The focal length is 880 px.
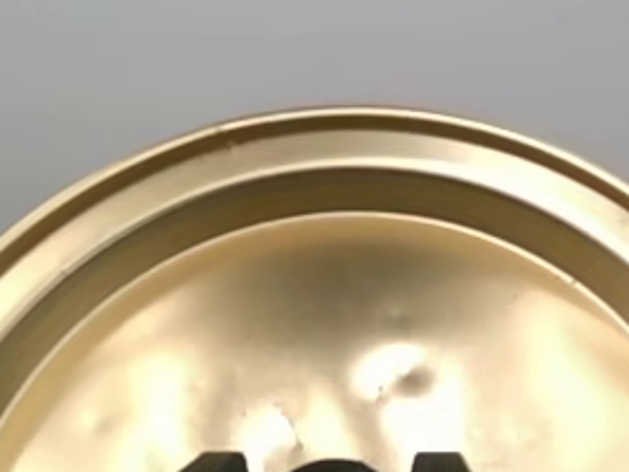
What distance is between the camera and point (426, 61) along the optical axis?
39.7cm

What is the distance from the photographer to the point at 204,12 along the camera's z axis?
1.256 ft

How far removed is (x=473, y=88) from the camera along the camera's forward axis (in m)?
0.402

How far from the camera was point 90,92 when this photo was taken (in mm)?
391

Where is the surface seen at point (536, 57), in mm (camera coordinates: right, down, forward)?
(104, -84, 401)

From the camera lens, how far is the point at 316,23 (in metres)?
0.388

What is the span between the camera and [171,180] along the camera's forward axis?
0.169 m

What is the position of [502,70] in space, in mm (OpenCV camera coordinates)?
(88, -77, 402)

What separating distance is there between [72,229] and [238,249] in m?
0.030

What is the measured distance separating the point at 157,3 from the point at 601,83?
0.206 m

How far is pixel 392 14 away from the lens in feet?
1.275

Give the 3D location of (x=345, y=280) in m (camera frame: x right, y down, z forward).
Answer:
(0.006, 0.008, 0.165)

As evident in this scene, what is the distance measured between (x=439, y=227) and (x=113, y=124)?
25.9 cm

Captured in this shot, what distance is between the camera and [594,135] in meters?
0.416

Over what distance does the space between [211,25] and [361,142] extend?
23.4 cm

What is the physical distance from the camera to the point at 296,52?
392 mm
